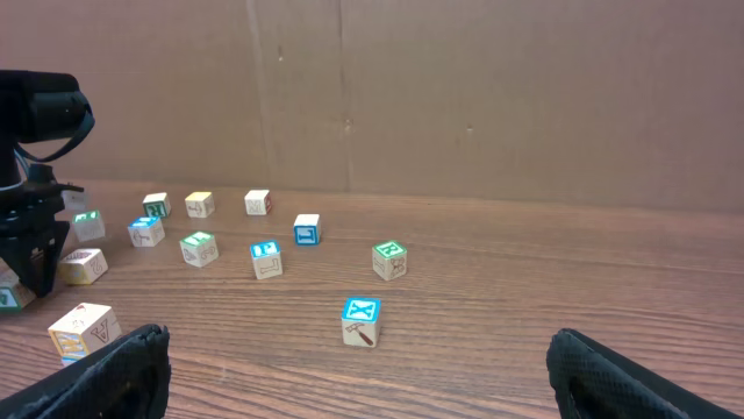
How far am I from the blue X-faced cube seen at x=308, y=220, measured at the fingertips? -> about 0.406 m
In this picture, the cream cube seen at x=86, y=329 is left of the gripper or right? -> left
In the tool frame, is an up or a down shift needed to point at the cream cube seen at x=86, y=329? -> down
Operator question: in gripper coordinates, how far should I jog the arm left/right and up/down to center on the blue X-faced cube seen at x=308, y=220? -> 0.081 m to the left, 0.148 m down
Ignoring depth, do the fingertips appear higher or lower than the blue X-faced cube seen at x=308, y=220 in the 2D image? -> lower
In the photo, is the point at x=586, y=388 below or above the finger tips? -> below
